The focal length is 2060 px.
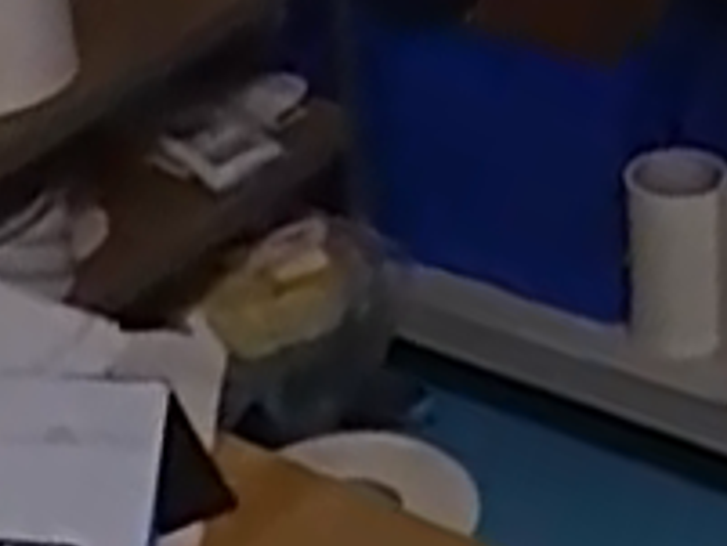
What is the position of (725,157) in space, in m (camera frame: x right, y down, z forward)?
(0.351, -0.114, 2.048)

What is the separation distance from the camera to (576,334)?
2.198 meters

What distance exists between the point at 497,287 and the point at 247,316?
28.4 centimetres

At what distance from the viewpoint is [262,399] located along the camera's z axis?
195.5 cm

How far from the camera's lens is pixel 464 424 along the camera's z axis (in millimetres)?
2361

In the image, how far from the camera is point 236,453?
1.263 metres

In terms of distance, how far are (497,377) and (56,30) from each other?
2.357 feet

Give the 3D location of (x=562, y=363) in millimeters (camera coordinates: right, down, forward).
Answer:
(208, 94, 2210)

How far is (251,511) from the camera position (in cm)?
126.4

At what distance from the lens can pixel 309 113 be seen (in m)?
2.117

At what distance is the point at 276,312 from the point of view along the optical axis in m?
2.127

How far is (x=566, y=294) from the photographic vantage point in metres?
2.215

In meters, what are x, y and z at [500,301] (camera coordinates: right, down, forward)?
(0.147, 0.031, 2.260)

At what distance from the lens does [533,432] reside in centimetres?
229.4
